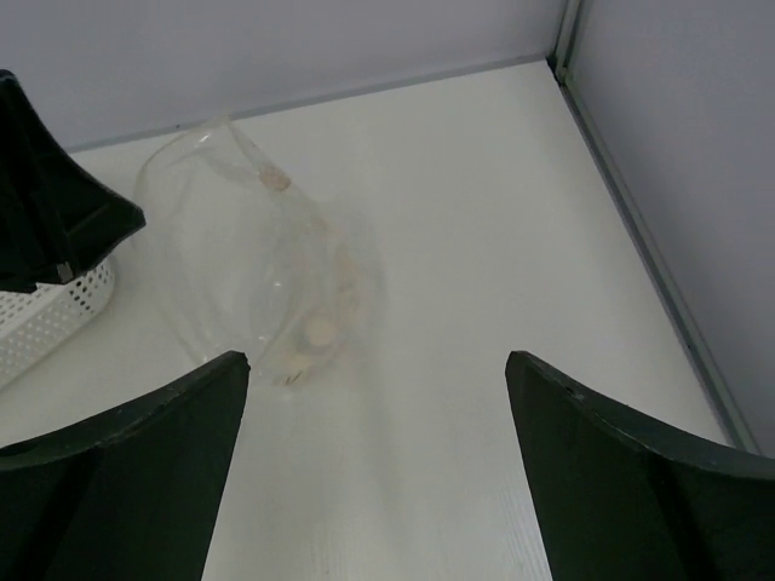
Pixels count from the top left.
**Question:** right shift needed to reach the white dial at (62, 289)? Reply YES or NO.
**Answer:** not visible

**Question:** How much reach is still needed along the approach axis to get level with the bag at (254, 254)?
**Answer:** 31.5 cm

